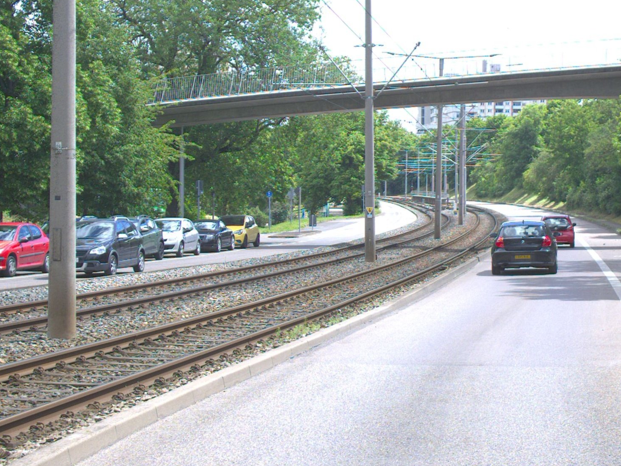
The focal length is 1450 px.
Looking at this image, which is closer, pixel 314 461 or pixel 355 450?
pixel 314 461

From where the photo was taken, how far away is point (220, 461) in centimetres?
888

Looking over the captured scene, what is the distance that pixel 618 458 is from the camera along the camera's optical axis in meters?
9.02

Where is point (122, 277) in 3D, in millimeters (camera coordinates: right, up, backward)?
(-4272, -995, -33093)

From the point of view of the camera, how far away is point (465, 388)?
42.1ft

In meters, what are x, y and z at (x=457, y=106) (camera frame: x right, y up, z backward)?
(7.93, 6.77, -77.95)

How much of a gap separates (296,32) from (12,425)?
63.5m

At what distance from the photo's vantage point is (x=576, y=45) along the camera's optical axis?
62762 millimetres

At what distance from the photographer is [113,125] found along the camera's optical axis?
50.7 meters

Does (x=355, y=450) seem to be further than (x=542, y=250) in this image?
No

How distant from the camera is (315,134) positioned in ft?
262

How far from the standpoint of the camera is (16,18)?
149 ft

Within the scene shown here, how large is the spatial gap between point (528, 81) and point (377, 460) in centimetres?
5576

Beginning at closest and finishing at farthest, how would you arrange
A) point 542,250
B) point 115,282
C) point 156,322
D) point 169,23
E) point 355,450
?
point 355,450, point 156,322, point 115,282, point 542,250, point 169,23

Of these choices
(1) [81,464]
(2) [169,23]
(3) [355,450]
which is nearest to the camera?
(1) [81,464]

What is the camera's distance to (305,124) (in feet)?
257

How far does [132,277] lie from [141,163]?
24.8 metres

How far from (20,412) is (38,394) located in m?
1.30

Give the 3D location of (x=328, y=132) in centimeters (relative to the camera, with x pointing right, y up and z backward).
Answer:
(98, 542, -7869)

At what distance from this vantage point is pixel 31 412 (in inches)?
484

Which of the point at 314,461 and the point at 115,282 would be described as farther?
the point at 115,282

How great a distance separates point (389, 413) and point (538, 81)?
5381 cm

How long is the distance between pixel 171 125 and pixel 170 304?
45.5 m
